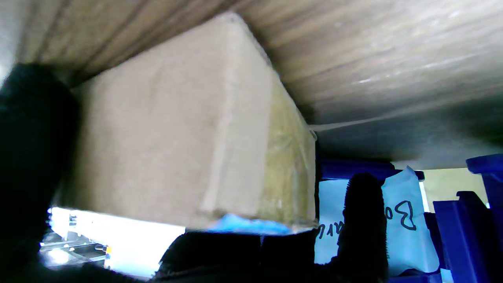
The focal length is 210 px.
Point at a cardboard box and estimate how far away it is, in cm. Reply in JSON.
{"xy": [177, 137], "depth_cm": 4.7}
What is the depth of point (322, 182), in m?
0.200
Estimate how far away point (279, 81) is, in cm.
6.7
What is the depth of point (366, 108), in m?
0.092
